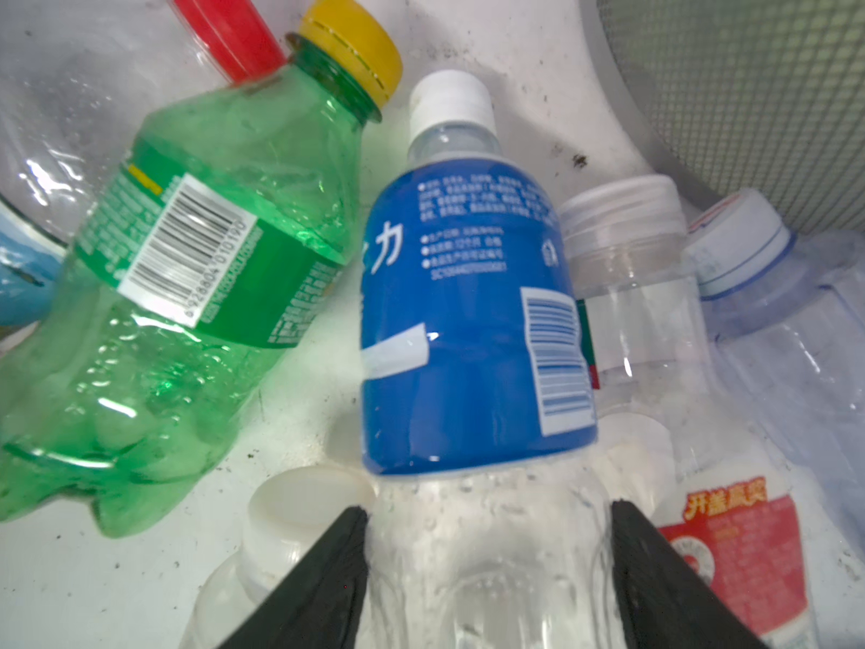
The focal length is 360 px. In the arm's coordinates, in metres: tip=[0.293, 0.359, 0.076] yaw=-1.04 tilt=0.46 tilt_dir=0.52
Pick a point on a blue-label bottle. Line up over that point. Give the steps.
Blue-label bottle: at (466, 314)
Where the gripper would land: (481, 522)
Gap right in the picture ≈ -0.004 m
Gap up in the picture ≈ 0.051 m
Picture right, in the arm's axes = (cos(yaw), sin(yaw)) = (cos(-1.04), sin(-1.04)) = (0.506, -0.862)
Picture up, in the arm's axes = (-sin(yaw), cos(yaw)) = (0.862, 0.506)
Move = gap right · picture right + gap up · picture up = -0.004 · (0.506, -0.862) + 0.051 · (0.862, 0.506) = (0.042, 0.029) m
New position = tip + move = (0.293, 0.359) + (0.042, 0.029) = (0.335, 0.388) m
Distance to move = √(0.042² + 0.029²) = 0.051 m
Lined up before the move (within 0.02 m)? 0.051 ≥ 0.02, so no
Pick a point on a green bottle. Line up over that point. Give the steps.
Green bottle: at (186, 314)
Where the gripper would land: (481, 522)
Gap right in the picture ≈ -0.075 m
Gap up in the picture ≈ 0.051 m
Picture right, in the arm's axes = (cos(yaw), sin(yaw)) = (cos(-1.04), sin(-1.04)) = (0.506, -0.862)
Picture up, in the arm's axes = (-sin(yaw), cos(yaw)) = (0.862, 0.506)
Move = gap right · picture right + gap up · picture up = -0.075 · (0.506, -0.862) + 0.051 · (0.862, 0.506) = (0.006, 0.090) m
New position = tip + move = (0.293, 0.359) + (0.006, 0.090) = (0.299, 0.449) m
Distance to move = √(0.006² + 0.090²) = 0.090 m
Lined up before the move (within 0.02 m)? 0.090 ≥ 0.02, so no
